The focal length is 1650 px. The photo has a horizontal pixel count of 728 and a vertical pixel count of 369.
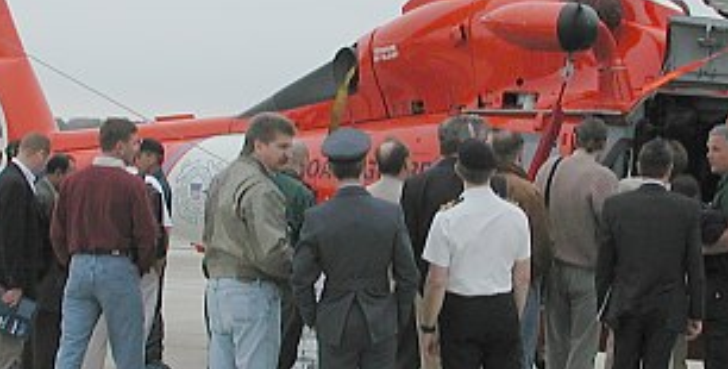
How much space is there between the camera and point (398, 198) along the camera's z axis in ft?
28.6

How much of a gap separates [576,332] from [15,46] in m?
8.11

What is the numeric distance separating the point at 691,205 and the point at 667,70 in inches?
94.2

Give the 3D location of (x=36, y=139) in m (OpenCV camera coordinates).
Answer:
(-1.89, -0.26, 9.64)

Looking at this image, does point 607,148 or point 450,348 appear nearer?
point 450,348

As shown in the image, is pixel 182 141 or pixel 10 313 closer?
pixel 10 313

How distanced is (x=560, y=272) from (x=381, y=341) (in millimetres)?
2474

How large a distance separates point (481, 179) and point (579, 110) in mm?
3291

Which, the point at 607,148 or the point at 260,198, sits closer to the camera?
the point at 260,198

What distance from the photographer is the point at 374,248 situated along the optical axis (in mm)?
7089

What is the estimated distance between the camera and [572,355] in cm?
923

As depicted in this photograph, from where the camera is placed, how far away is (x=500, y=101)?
11174 millimetres

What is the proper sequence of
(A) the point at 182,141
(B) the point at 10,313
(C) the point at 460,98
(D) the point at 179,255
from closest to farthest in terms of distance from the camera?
1. (B) the point at 10,313
2. (C) the point at 460,98
3. (A) the point at 182,141
4. (D) the point at 179,255

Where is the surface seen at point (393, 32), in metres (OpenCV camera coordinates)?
(0.21, -1.07, 11.60)

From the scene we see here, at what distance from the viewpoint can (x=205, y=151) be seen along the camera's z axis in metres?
13.2

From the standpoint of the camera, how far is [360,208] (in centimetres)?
712

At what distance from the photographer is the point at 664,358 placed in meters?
8.27

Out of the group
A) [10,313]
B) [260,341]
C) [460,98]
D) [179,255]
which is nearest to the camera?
[260,341]

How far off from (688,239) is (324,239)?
2.16m

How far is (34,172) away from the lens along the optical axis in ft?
31.5

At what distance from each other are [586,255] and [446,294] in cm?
210

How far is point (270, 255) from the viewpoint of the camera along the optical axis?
24.1ft

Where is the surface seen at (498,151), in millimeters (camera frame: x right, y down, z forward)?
(732, -182, 8951)
